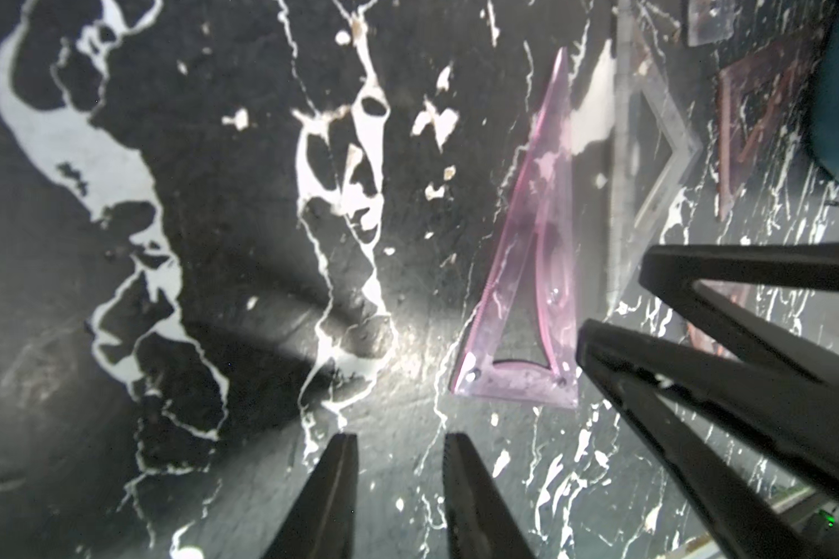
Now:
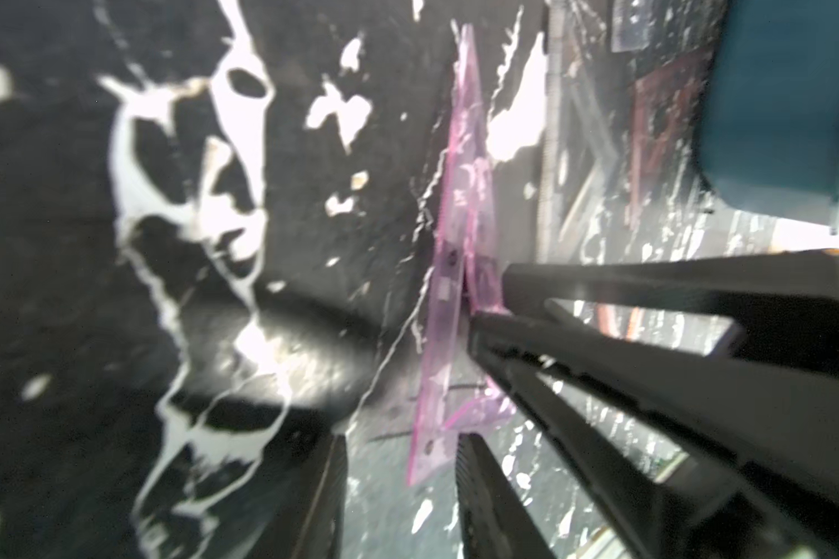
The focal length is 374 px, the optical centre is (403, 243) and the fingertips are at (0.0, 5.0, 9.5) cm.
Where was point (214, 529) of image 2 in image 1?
[344, 426]
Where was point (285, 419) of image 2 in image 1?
[393, 352]
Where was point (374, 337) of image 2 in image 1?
[460, 298]
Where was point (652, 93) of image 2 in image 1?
[741, 81]
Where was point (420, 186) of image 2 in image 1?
[498, 177]
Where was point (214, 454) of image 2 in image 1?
[346, 369]
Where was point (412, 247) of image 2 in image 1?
[492, 227]
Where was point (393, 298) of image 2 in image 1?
[475, 268]
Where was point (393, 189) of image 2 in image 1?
[476, 179]
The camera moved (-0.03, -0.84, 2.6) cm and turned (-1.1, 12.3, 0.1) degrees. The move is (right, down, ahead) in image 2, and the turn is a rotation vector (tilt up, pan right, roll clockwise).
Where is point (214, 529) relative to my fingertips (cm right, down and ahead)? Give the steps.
Match in image 1: (344, 426)
Lens distortion: small
Without the rotation = (344, 426) rotated by (1.1, -12.3, -0.1) degrees = (259, 428)
Shift in y = 428 - 529 = -101 px
Pixels from centre = 428 - 243 = 185 px
Depth = (focal length · move down - pixels from centre · move ahead) / shift = (374 · (-0.84) - 185 · 2.6) / (-101) = (-314.16 - 481) / (-101) = -795.16 / (-101) = 7.9 cm
Right of the camera ≈ -4.0 cm
Down from the camera ≈ 5.7 cm
From the fingertips = (right, down, depth) - fingertips = (-4.0, 5.7, 7.9) - (0.0, 5.0, 9.5) = (-4.0, 0.7, -1.6) cm
Would closing now pinch that exact spot? maybe
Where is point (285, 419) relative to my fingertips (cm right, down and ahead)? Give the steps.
Match in image 1: (393, 352)
Lens distortion: small
Without the rotation = (393, 352) rotated by (1.1, -12.3, -0.1) degrees = (311, 347)
Shift in y = 347 - 419 = -72 px
Pixels from centre = 347 - 243 = 104 px
Depth = (focal length · move down - pixels from centre · move ahead) / shift = (374 · (-0.84) - 104 · 2.6) / (-72) = (-314.16 - 270.4) / (-72) = -584.56 / (-72) = 8.1 cm
Right of the camera ≈ -2.6 cm
Down from the camera ≈ 3.6 cm
From the fingertips = (right, down, depth) - fingertips = (-2.6, 3.6, 8.1) - (0.0, 5.0, 9.5) = (-2.6, -1.4, -1.4) cm
Would closing now pinch that exact spot? no
